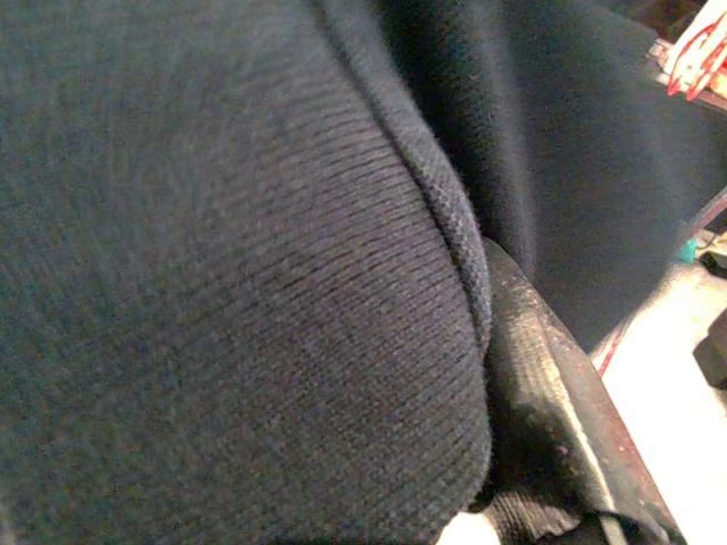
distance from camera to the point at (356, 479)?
5.5 centimeters
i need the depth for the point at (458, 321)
5.9 centimeters
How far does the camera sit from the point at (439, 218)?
6.1 centimeters
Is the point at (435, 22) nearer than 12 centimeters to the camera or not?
yes
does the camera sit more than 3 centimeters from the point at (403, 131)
yes
